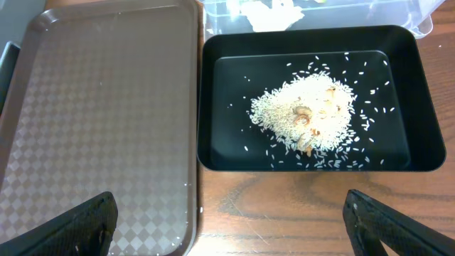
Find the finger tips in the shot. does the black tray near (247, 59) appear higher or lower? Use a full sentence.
The black tray near (247, 59) is higher in the shot.
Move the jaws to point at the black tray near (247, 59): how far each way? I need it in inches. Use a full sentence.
Depth aside, aligning with the black tray near (247, 59) needs a move of 1.2 inches to the right and 0.8 inches up.
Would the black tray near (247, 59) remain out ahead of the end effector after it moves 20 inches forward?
no
